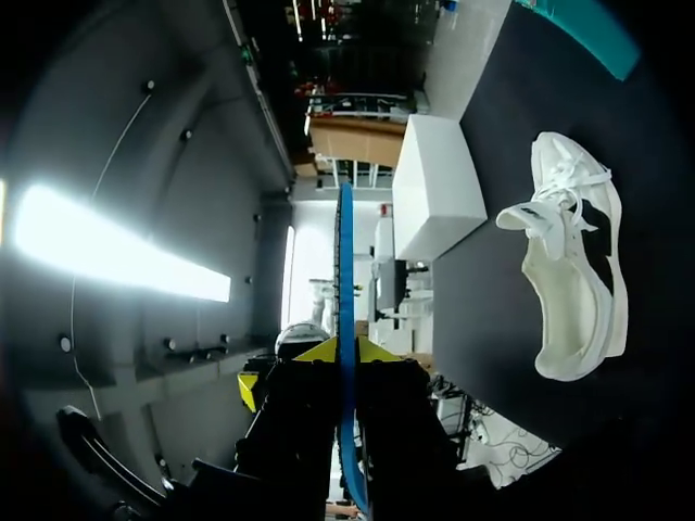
### Are the camera and the insole near <345, 327> separated by more than 0.05 metres? Write 1 for yes and 0 for no.
1

### What's nearer the camera in this picture, the spot at <153, 276> or the spot at <297, 135>?
the spot at <153, 276>

### What's the camera's distance to the spot at <204, 228>?
2.85 metres

### Let me know the depth of the spot at <386, 187>.
4.84 metres

### Say the depth of the spot at <384, 127>.
2.98 metres

### How far apart are the spot at <204, 228> and the insole near <345, 327> in real space, point to point?
3.50 metres

### Looking at this photo, what's the depth of the spot at <407, 63>?
2.79 metres

### Tell me the distance from the viewpoint to the spot at <406, 118>.
2.96 metres

